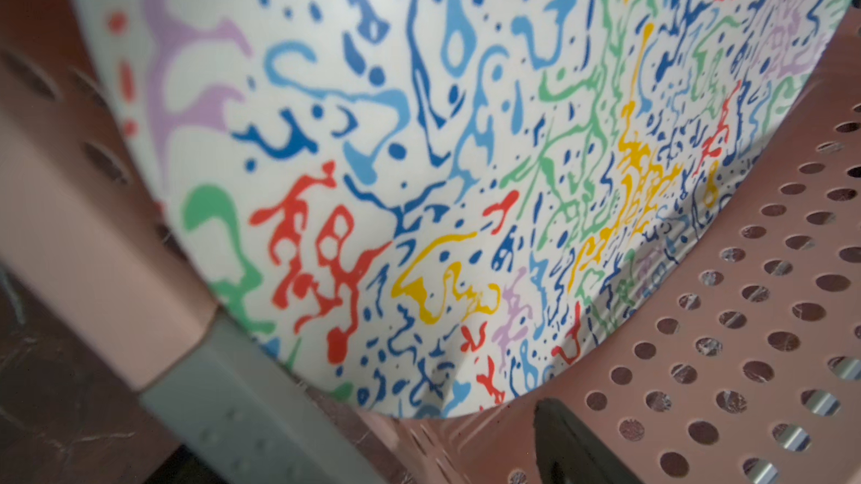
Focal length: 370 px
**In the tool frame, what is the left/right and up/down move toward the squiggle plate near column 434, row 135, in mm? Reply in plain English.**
In the tool frame, pointing the fingers straight at the squiggle plate near column 434, row 135 calls for a shift of 9 millimetres to the right and 66 millimetres up.

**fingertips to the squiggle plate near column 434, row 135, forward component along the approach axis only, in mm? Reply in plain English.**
Along the gripper's pointing direction, the squiggle plate near column 434, row 135 lies ahead of the fingertips by 11 millimetres.

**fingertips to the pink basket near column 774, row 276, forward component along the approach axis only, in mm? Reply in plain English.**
Along the gripper's pointing direction, the pink basket near column 774, row 276 lies ahead of the fingertips by 63 millimetres.

